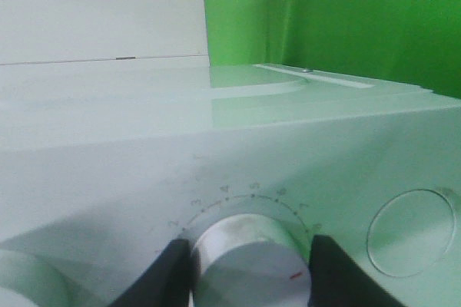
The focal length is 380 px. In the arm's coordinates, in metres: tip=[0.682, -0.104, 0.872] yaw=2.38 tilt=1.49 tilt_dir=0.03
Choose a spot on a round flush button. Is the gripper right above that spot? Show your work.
Round flush button: at (411, 233)
Spot straight below the gripper: (246, 269)
Offset right in the image ≈ -0.007 m, ignoring height (the point only appears right of the landing spot because of the viewpoint)
Offset up in the image ≈ -0.008 m, ignoring height (the point only appears above the landing spot because of the viewpoint)
Image right, in the arm's axes = (cos(yaw), sin(yaw)) = (cos(2.38), sin(2.38)) = (-0.724, 0.690)
Image up, in the arm's axes = (-sin(yaw), cos(yaw)) = (-0.690, -0.724)
Move = offset right · image right + offset up · image up = -0.007 · (-0.724, 0.690) + (-0.008) · (-0.690, -0.724) = (0.011, 0.001) m
Goal = tip + move = (0.682, -0.104) + (0.011, 0.001) = (0.693, -0.103) m
Distance to move = √(0.011² + 0.001²) = 0.011 m
Lined up (within 0.02 m)? 0.011 < 0.02, so yes
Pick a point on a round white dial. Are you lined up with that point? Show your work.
Round white dial: at (246, 284)
Spot straight below the gripper: (246, 269)
Offset right in the image ≈ 0.006 m
Offset up in the image ≈ 0.008 m, ignoring height (the point only appears below the landing spot because of the viewpoint)
Image right, in the arm's axes = (cos(yaw), sin(yaw)) = (cos(2.38), sin(2.38)) = (-0.724, 0.690)
Image up, in the arm's axes = (-sin(yaw), cos(yaw)) = (-0.690, -0.724)
Move = offset right · image right + offset up · image up = 0.006 · (-0.724, 0.690) + 0.008 · (-0.690, -0.724) = (-0.010, -0.002) m
Goal = tip + move = (0.682, -0.104) + (-0.010, -0.002) = (0.672, -0.106) m
Distance to move = √((-0.010)² + (-0.002)²) = 0.010 m
Lined up (within 0.02 m)? 0.010 < 0.02, so yes
